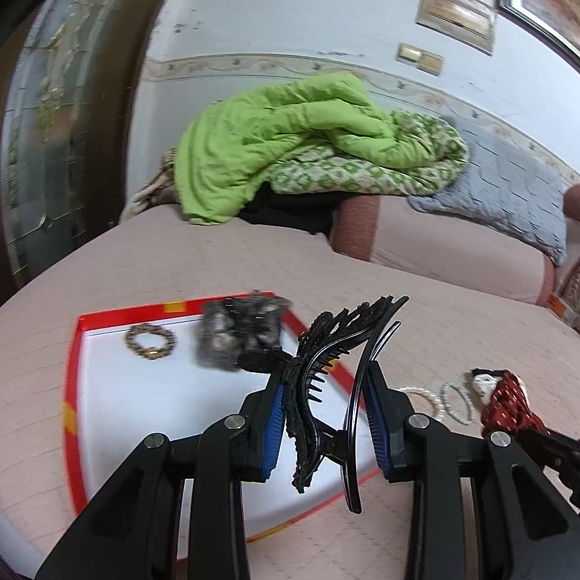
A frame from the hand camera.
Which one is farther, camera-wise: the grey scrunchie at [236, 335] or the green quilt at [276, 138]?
the green quilt
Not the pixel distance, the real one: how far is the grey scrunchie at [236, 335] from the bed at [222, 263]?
26.2 centimetres
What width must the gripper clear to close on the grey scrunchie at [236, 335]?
8.5 centimetres
